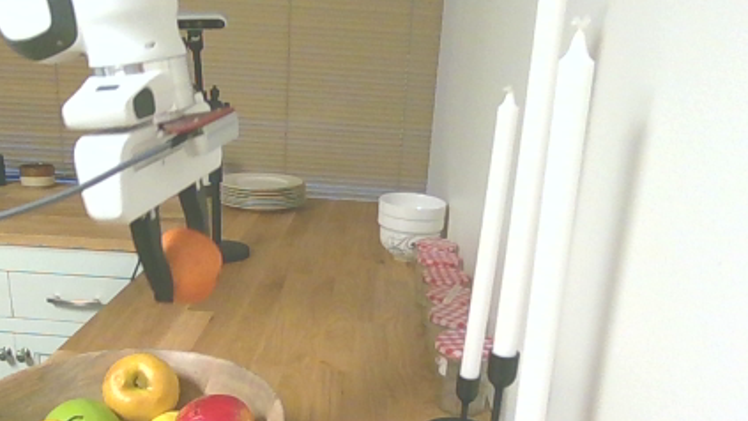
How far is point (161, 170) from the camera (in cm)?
65.0
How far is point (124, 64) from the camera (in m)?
0.60
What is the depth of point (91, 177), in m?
0.59
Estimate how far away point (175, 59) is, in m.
0.62
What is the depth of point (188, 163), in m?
0.69
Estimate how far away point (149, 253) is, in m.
0.67
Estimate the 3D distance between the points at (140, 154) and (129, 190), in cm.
3.9
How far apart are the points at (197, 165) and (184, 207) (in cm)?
4.9
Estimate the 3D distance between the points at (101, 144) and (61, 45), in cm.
11.5
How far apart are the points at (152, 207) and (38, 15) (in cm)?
19.0
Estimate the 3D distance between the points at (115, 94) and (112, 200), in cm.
8.8
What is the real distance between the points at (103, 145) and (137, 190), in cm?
5.0
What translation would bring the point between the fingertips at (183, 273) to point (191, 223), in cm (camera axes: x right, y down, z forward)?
0.7, -5.3, 1.1
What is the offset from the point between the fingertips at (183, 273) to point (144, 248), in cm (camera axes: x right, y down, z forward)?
-2.6, -2.3, -5.8
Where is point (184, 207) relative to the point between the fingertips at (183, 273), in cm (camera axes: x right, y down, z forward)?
0.1, -6.9, 0.6
